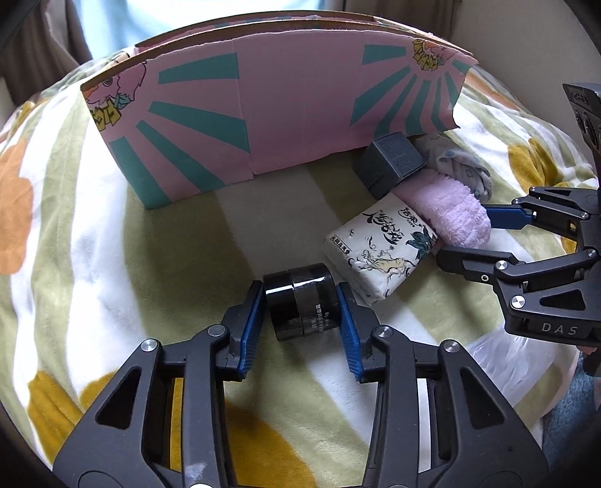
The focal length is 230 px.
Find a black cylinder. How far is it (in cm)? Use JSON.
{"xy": [301, 295], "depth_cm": 10.1}
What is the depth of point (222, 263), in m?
0.126
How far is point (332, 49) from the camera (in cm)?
10.0
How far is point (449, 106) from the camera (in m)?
0.180
